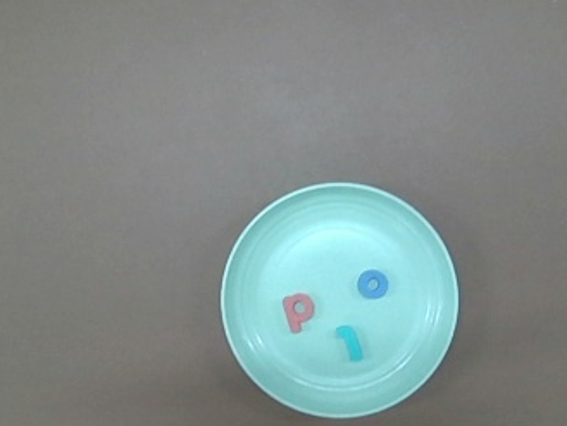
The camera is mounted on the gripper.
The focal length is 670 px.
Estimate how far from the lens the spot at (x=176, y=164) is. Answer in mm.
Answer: about 584 millimetres
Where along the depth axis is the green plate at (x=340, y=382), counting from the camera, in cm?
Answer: about 56.7 centimetres
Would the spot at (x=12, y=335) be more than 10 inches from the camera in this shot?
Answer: yes
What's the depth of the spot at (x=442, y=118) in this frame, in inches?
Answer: about 22.6 inches
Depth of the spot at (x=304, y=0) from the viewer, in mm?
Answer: about 579 millimetres
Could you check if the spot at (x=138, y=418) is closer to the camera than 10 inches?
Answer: no
